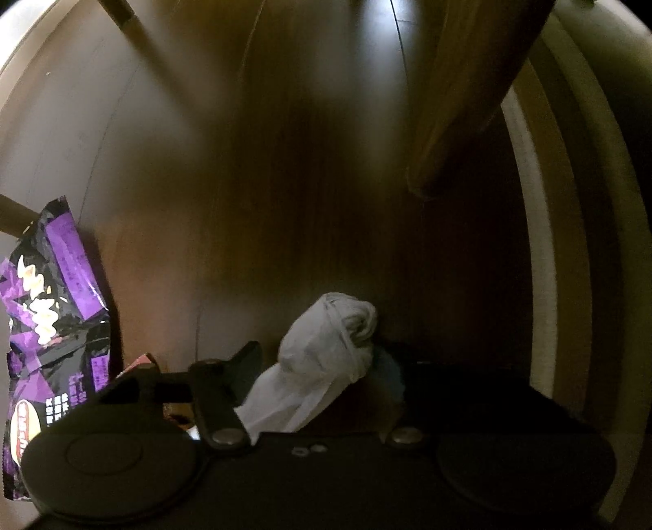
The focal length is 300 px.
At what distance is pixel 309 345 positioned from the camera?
122mm

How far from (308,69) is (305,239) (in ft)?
0.409

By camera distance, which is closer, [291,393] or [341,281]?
[291,393]

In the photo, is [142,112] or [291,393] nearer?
[291,393]

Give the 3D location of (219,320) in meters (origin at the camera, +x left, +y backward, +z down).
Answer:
(0.061, -0.173, 0.026)

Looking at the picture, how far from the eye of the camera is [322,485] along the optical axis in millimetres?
43

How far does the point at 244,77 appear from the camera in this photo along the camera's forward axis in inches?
7.08

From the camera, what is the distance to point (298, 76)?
177mm

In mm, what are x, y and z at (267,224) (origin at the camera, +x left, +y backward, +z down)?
(31, -173, -31)

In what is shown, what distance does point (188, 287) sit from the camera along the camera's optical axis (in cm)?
17.6

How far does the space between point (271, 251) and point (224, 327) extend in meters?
0.053

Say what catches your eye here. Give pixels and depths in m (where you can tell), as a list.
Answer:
- chip bag (53, 318)
- wooden chair leg (460, 102)
- crumpled white tissue (326, 350): 0.122 m

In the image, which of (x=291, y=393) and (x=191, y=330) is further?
(x=191, y=330)

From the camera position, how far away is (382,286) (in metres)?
0.165

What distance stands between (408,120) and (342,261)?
10.1 centimetres

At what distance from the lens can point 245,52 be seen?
182mm

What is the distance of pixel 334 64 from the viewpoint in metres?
0.177

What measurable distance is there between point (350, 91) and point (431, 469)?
0.673ft
